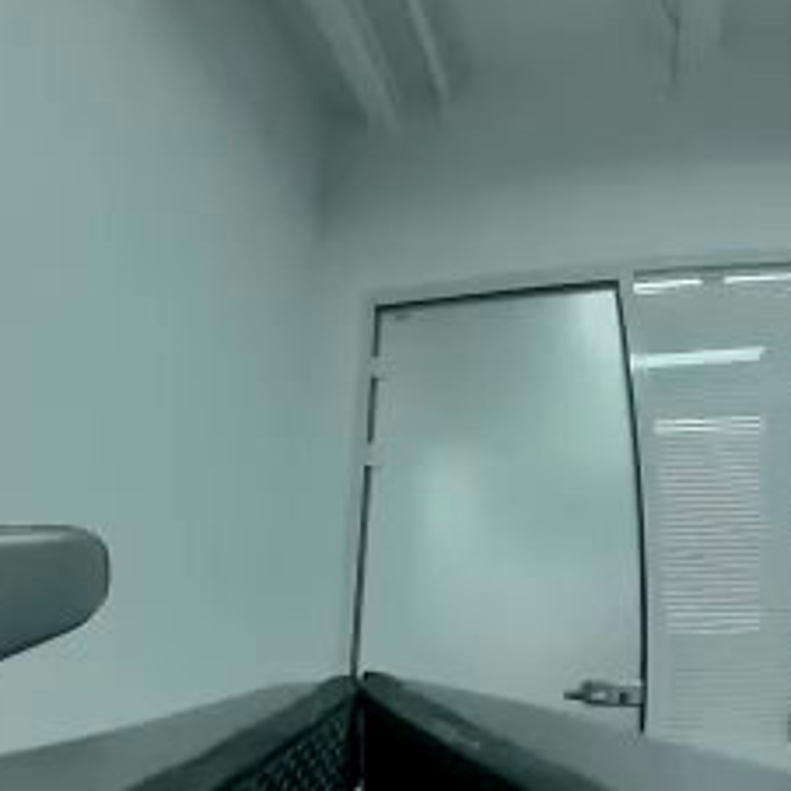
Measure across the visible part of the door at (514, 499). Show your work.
True size ≈ 87.4 cm
Edge pixels: (366, 492), (639, 506)
Size in the image = √((639 − 366)² + (506 − 492)²) = 273 px
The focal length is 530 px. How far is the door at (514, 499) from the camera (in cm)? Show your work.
Distance = focal length × true size / size in the image = 530 × 87.4 / 273 = 169.7 cm
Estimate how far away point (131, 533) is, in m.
1.14
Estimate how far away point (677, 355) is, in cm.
155.2
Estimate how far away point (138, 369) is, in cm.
120.9
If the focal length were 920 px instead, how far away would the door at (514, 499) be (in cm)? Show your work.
Distance = focal length × true size / size in the image = 920 × 87.4 / 273 = 294.5 cm
